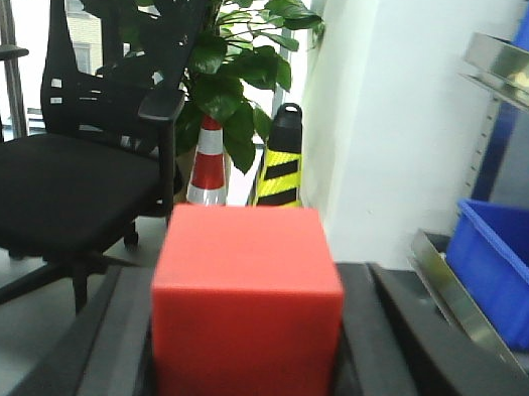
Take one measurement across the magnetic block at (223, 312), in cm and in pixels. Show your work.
True size: about 3.0 cm
Edges: (153, 312), (340, 312)
Size in the image = 340 - 153 = 187 px
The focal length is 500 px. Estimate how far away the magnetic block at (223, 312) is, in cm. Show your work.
Depth = focal length * true size / size in the image = 500 * 3.0 / 187 = 8.0 cm
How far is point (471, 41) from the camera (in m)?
1.19
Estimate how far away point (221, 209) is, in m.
0.10
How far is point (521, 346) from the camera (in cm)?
100.8
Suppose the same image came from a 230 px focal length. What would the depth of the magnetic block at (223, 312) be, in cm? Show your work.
Depth = focal length * true size / size in the image = 230 * 3.0 / 187 = 3.7 cm
